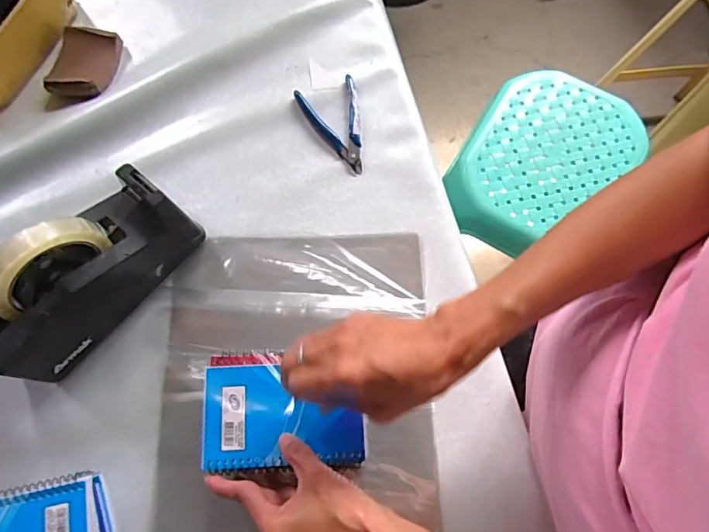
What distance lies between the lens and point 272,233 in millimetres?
514

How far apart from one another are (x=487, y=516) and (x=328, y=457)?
0.158 metres

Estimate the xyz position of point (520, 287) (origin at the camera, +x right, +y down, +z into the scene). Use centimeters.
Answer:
(10.9, 1.4, 31.8)

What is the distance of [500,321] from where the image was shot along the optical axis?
1.036ft

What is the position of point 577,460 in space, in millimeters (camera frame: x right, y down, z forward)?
(151, 132, 329)

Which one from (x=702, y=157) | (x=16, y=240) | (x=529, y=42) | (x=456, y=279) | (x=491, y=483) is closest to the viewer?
(x=702, y=157)

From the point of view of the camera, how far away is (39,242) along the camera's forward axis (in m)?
0.381

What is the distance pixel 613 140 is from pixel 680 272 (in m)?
0.619

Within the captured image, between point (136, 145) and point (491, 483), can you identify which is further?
point (136, 145)

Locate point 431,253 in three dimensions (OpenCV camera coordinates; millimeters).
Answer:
(81, -13, 505)

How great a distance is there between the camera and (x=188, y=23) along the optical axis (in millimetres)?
609

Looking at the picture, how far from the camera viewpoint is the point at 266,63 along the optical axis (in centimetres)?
58.0

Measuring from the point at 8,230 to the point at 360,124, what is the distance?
407mm

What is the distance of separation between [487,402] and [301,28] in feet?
1.577

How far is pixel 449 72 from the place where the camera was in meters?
1.583

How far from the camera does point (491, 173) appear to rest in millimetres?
803

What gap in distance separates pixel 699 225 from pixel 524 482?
0.261m

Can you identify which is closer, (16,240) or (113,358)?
(16,240)

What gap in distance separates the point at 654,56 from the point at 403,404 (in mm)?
1807

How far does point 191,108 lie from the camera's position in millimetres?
554

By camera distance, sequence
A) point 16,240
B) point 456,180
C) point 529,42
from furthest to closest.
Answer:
point 529,42 → point 456,180 → point 16,240

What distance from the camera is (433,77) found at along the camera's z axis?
62.90 inches

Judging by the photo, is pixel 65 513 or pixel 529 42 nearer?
pixel 65 513
